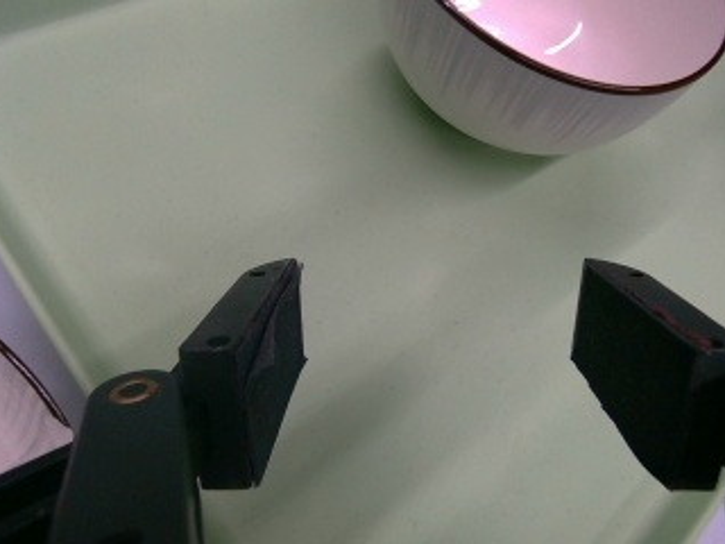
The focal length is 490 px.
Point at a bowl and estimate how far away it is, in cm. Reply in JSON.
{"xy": [547, 73], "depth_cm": 12.5}
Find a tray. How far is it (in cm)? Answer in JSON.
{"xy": [177, 141], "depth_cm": 16.5}
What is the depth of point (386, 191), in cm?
17.7
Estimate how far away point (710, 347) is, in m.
0.07
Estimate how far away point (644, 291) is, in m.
0.09
